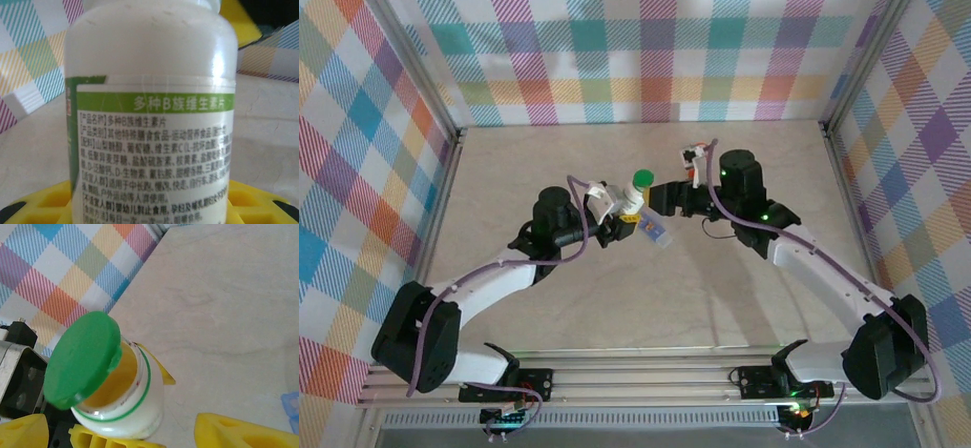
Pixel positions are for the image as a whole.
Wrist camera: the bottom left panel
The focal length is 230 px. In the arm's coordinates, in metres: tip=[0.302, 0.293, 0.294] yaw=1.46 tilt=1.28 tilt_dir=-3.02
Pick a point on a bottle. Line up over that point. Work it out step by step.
Bottle: pixel (130, 411)
Spot straight below the gripper: (122, 425)
Error right in the image ≈ 0.001 m
Error up in the image ≈ 0.007 m
Image right, in the arm's axes = (cos(yaw), sin(yaw)) = (cos(1.46), sin(1.46)) = (0.111, 0.994)
Image up, in the arm's axes = (-sin(yaw), cos(yaw)) = (-0.994, 0.111)
Move = error right × image right + error up × image up = 0.001 × (0.111, 0.994) + 0.007 × (-0.994, 0.111) = (-0.007, 0.002) m
Goal = tip + move = (0.302, 0.293) + (-0.007, 0.002) = (0.295, 0.295) m
Length of the move = √((-0.007)² + 0.002²) = 0.007 m
Lined up before moving (within 0.02 m)? 0.007 < 0.02, so yes
